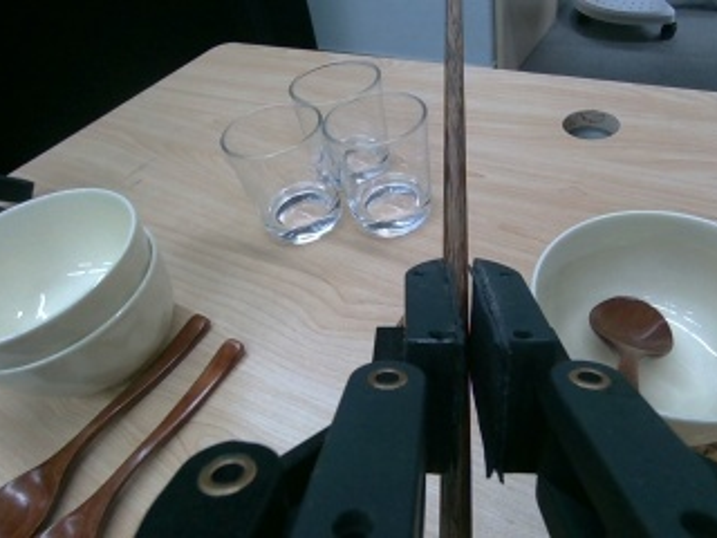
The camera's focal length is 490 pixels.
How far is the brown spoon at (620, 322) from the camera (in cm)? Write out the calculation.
Real size ~ 4.3 cm
Endpoints: (600, 302), (655, 358)
Apparent size = sqrt((655 - 600)**2 + (358 - 302)**2) = 78 px
Depth = focal length * real size / apparent size = 490 * 4.3 / 78 = 27.0 cm
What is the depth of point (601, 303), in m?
0.272
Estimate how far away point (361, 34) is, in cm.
179.0
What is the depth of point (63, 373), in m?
0.259
